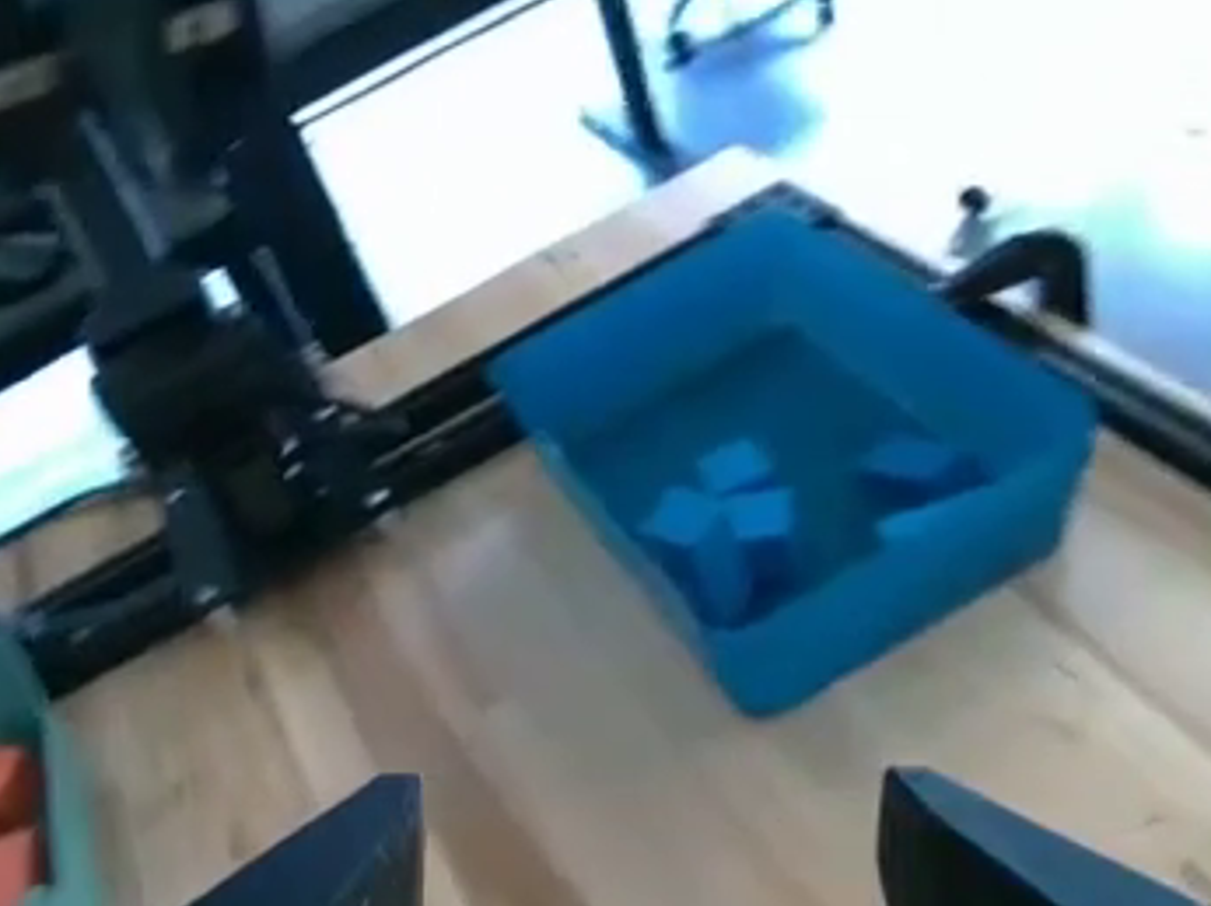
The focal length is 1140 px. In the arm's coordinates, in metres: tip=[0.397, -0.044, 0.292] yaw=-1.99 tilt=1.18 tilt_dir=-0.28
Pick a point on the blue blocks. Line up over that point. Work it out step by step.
Blue blocks: at (764, 515)
Going straight down, the gripper lands: below the picture
Gap right in the picture ≈ 0.004 m
Gap up in the picture ≈ 0.336 m
Picture right, in the arm's axes = (cos(yaw), sin(yaw)) = (cos(-1.99), sin(-1.99)) = (-0.407, -0.913)
Picture up, in the arm's axes = (-sin(yaw), cos(yaw)) = (0.913, -0.407)
Move = gap right * picture right + gap up * picture up = 0.004 * (-0.407, -0.913) + 0.336 * (0.913, -0.407) = (0.305, -0.140) m
Target = tip + move = (0.397, -0.044) + (0.305, -0.140) = (0.702, -0.184) m
Length of the move = sqrt(0.305^2 + (-0.140)^2) = 0.336 m
Already lined up (within 0.02 m)? 0.336 >= 0.02, so no
